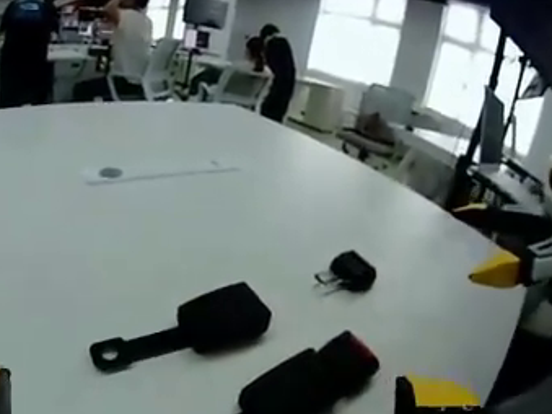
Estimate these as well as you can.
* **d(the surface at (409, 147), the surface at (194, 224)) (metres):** 2.114
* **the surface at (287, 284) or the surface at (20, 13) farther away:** surface at (20, 13)
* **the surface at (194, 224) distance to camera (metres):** 0.458
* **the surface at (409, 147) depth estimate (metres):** 2.243
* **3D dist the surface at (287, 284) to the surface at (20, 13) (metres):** 2.938
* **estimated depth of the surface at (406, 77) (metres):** 4.273
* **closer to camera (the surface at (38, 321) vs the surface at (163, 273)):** surface at (38, 321)
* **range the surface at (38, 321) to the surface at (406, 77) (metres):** 4.892
